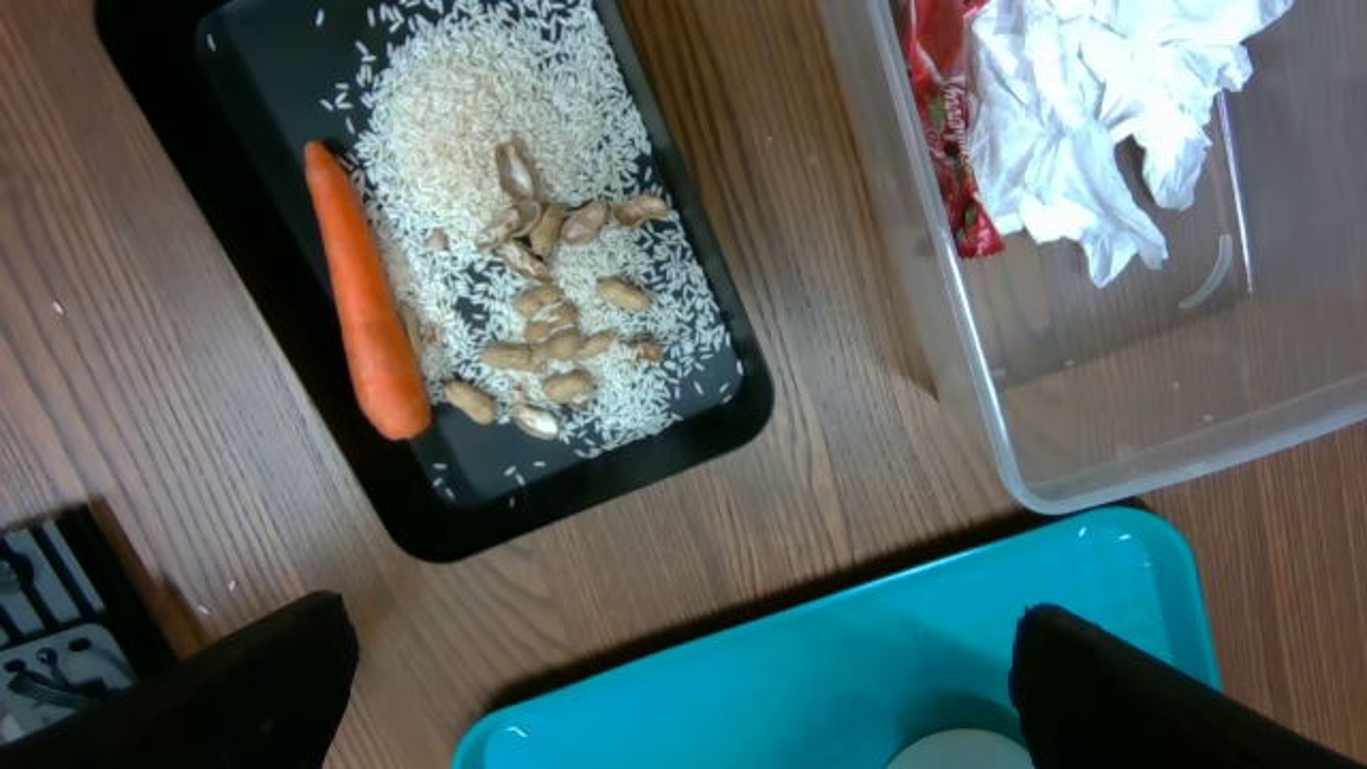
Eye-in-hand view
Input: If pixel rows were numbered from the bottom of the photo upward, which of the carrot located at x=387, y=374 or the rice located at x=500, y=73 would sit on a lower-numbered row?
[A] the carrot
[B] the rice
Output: [A]
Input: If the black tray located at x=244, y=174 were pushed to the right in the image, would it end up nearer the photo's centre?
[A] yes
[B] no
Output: [A]
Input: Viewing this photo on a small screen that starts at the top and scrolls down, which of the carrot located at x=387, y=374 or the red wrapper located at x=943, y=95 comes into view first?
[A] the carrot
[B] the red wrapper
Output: [B]
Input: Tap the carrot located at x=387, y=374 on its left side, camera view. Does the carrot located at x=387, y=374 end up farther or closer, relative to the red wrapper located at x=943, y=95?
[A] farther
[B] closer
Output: [B]
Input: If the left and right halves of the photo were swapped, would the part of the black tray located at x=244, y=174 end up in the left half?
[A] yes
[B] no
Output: [B]
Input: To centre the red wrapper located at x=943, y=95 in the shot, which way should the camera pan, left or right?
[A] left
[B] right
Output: [B]
